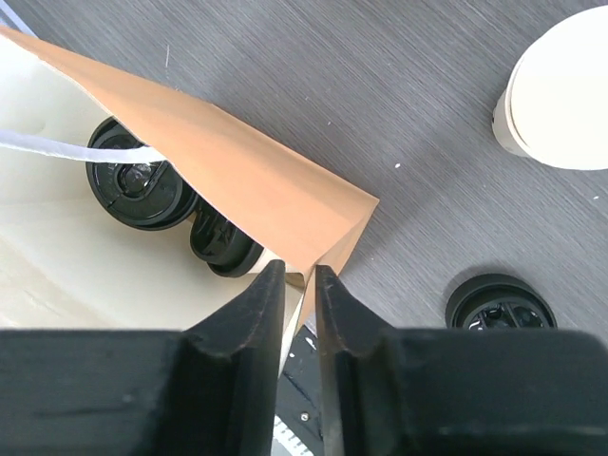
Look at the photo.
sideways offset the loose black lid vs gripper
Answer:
right by 0.168 meters
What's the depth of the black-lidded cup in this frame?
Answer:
0.264 meters
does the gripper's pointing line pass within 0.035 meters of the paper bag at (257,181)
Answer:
yep
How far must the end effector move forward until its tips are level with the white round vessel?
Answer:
0.113 meters
